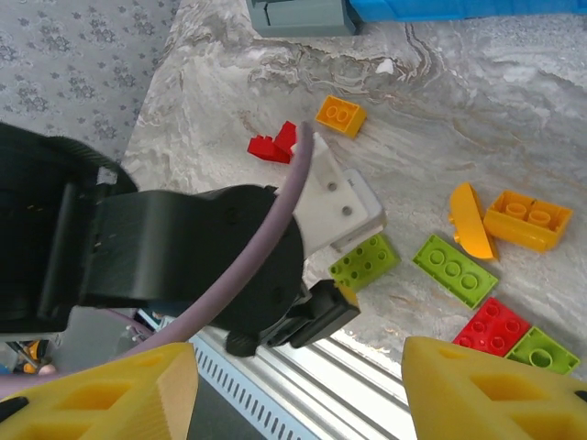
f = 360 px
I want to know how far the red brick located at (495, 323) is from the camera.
Looks like 26 cm.

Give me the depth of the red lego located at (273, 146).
43 cm or so.

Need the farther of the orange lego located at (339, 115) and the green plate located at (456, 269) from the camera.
It's the orange lego.

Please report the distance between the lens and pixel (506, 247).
Close to 29 cm.

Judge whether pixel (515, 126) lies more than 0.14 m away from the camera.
yes

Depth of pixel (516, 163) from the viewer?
I'd say 29 cm.

